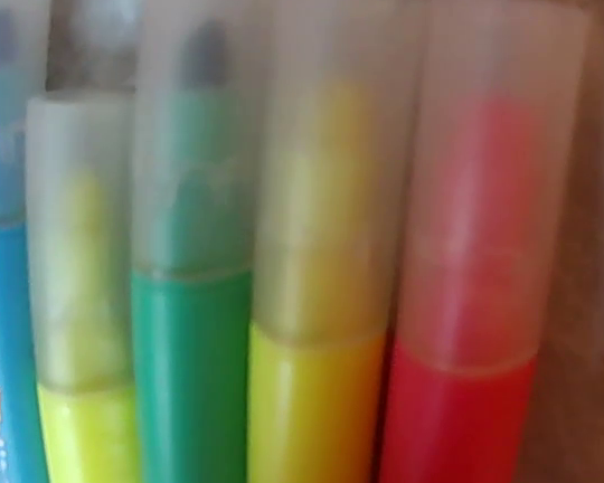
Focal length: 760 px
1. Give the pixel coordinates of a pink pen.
(447, 472)
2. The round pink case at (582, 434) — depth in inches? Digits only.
not in frame
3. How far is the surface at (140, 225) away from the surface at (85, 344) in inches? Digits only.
0.7
